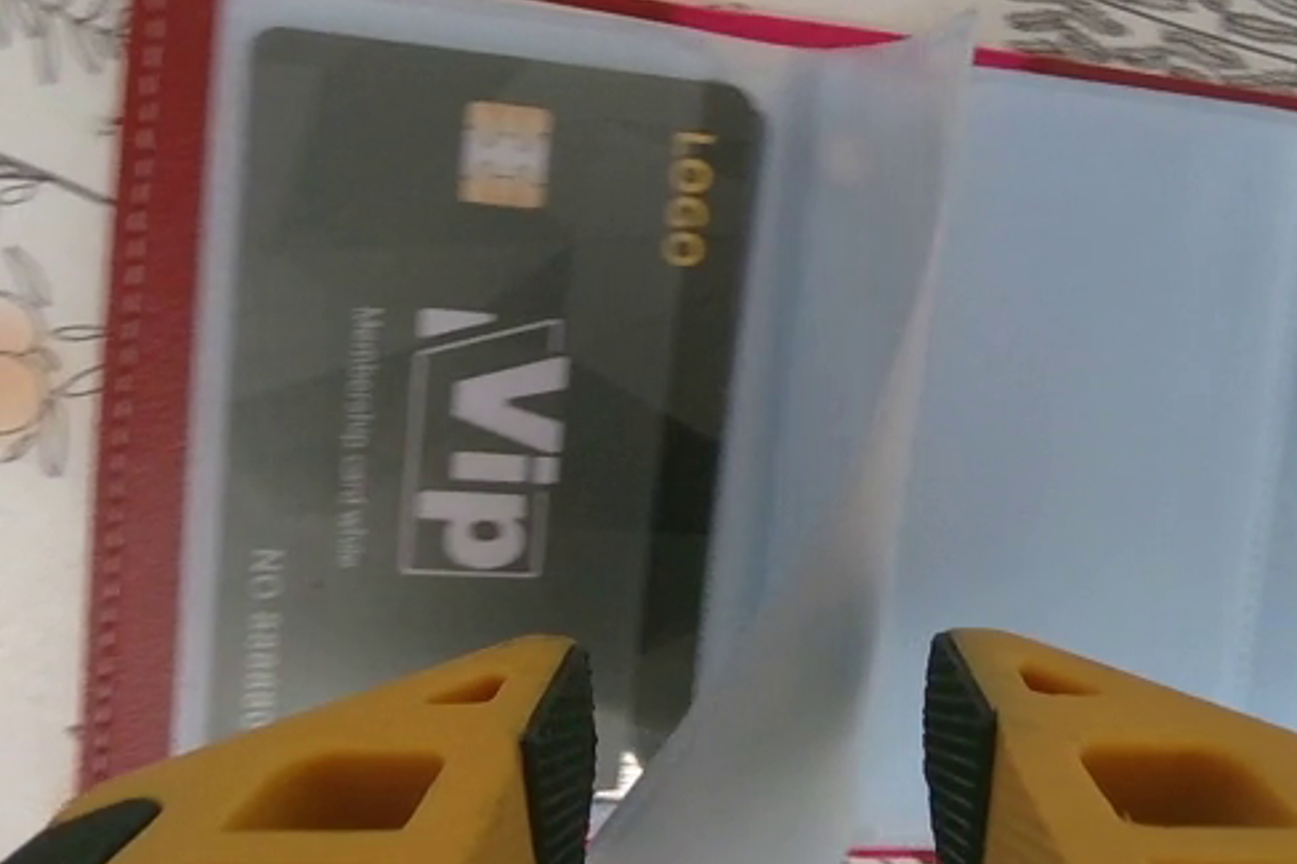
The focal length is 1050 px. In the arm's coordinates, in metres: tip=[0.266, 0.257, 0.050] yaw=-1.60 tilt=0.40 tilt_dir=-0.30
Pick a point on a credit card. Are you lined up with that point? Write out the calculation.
Credit card: at (453, 455)
Where the gripper would land: (728, 559)
Gap right in the image ≈ -0.033 m
Gap up in the image ≈ 0.014 m
Image right, in the arm's axes = (cos(yaw), sin(yaw)) = (cos(-1.60), sin(-1.60)) = (-0.029, -1.000)
Image up, in the arm's axes = (-sin(yaw), cos(yaw)) = (1.000, -0.029)
Move = gap right × image right + gap up × image up = -0.033 × (-0.029, -1.000) + 0.014 × (1.000, -0.029) = (0.015, 0.033) m
Goal = tip + move = (0.266, 0.257) + (0.015, 0.033) = (0.281, 0.290) m
Distance to move = √(0.015² + 0.033²) = 0.036 m
Lined up (within 0.02 m)? 0.036 ≥ 0.02, so no
